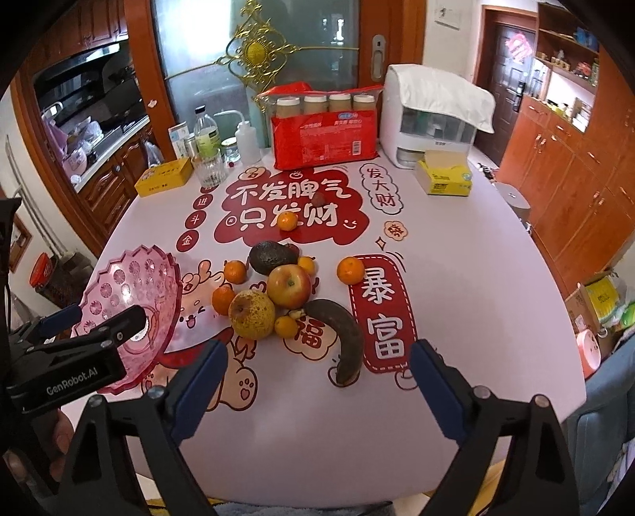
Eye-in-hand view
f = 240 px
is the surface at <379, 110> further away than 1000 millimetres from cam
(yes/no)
No.
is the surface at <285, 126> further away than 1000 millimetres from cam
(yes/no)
No.
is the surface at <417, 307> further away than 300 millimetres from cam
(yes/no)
Yes.
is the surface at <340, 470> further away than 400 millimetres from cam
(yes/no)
No.
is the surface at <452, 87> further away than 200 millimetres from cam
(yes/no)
Yes.
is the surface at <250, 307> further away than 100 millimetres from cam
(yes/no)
Yes.
